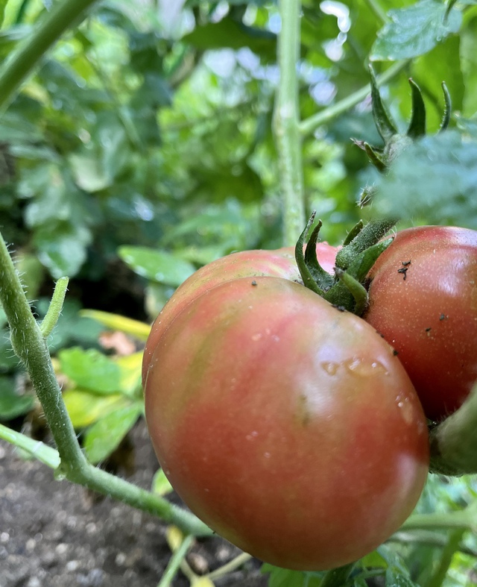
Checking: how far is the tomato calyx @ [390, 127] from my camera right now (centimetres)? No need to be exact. The tomato calyx @ [390, 127] sits about 22 centimetres away.
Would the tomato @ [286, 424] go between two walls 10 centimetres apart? Yes
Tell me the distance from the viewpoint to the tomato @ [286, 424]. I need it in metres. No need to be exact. 0.18 metres or so.
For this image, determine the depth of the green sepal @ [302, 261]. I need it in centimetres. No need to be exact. Roughly 20 centimetres from the viewpoint.
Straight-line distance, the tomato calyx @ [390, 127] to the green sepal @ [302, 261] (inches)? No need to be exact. About 2 inches apart.
